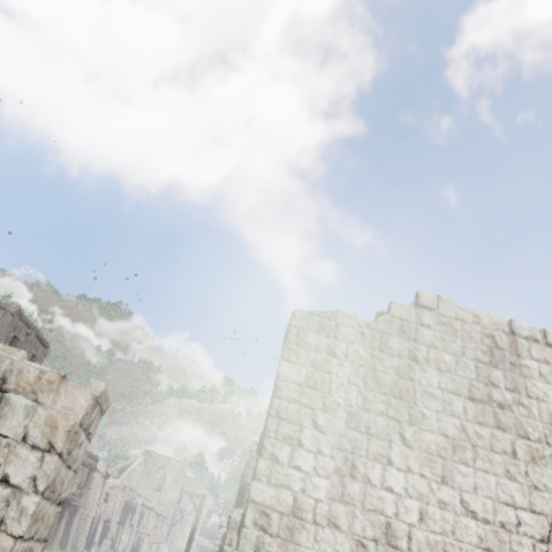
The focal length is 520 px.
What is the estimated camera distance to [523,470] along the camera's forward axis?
10.1 m

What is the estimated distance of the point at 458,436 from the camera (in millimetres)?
10234

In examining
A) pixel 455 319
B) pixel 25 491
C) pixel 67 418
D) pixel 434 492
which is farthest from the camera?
pixel 455 319

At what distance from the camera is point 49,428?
878 centimetres

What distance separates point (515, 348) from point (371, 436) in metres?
3.76

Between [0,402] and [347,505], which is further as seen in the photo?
[347,505]

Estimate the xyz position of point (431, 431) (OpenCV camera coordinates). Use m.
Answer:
(2.90, 2.90, 10.21)

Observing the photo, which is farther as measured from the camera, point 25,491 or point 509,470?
point 509,470

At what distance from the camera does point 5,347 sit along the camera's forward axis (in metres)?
9.26

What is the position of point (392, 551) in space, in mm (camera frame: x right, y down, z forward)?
(1925, 4582, 9197)

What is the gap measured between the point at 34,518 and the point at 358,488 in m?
5.45

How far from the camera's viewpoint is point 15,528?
318 inches

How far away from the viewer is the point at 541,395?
10841 mm

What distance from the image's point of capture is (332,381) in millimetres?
10054

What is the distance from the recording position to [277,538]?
876cm

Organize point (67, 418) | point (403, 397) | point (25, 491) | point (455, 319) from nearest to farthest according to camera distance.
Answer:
point (25, 491) → point (67, 418) → point (403, 397) → point (455, 319)

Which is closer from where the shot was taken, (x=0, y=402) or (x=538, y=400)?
(x=0, y=402)

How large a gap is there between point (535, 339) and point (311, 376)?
504 centimetres

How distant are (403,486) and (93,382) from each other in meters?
6.10

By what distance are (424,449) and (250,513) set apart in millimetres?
3472

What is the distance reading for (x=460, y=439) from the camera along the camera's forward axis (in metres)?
10.2

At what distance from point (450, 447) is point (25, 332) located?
61.5 feet

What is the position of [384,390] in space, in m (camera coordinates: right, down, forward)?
(2.09, 2.21, 10.43)
